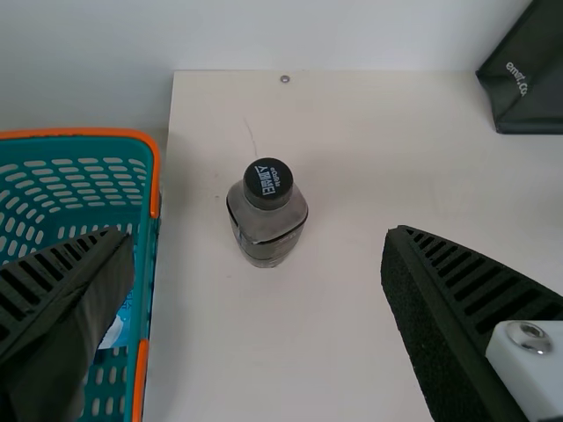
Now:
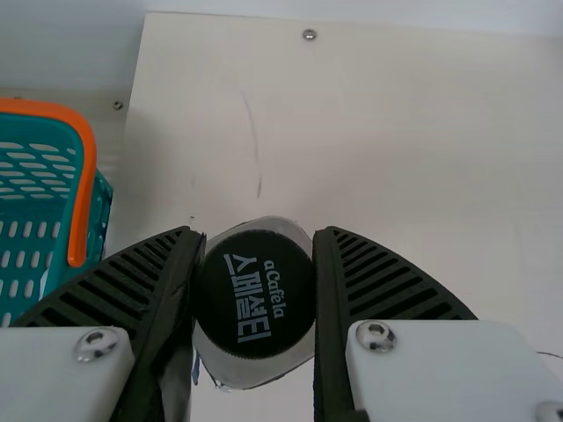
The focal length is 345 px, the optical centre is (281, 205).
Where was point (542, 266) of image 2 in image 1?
[449, 212]
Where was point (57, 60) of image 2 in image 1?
[106, 108]
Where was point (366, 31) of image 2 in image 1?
[322, 74]
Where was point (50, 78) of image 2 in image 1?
[97, 122]
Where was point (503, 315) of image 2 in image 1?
hidden
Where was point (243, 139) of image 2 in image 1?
[247, 146]
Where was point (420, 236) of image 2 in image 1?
[368, 198]
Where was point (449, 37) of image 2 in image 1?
[378, 75]
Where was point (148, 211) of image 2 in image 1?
[188, 195]
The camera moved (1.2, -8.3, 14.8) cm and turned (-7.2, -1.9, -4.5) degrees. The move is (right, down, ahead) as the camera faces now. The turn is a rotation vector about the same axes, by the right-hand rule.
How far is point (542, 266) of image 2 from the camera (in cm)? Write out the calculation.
Match in image 1: (449, 212)
Lens distortion: small
Without the rotation = (449, 212) rotated by (7.2, 1.9, 4.5) degrees = (465, 182)
Shift in y = 182 - 266 = -84 px
Pixels from centre = 182 - 205 = -23 px
Depth = (focal length * move down - pixels from centre * move ahead) / shift = (345 * (-8.3) - (-23) * 14.8) / (-84) = (-2863.5 - (-340.4)) / (-84) = -2523.1 / (-84) = 30.0 cm
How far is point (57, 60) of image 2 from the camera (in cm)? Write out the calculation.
Match in image 1: (106, 108)
Lens distortion: small
Without the rotation = (106, 108) rotated by (7.2, 1.9, 4.5) degrees = (122, 48)
Shift in x = 122 - 57 = 65 px
Pixels from centre = 122 - 281 = -159 px
Depth = (focal length * move right - pixels from centre * move ahead) / shift = (345 * 1.2 - (-159) * 14.8) / 65 = (414 - (-2353.2)) / 65 = 2767.2 / 65 = 42.6 cm
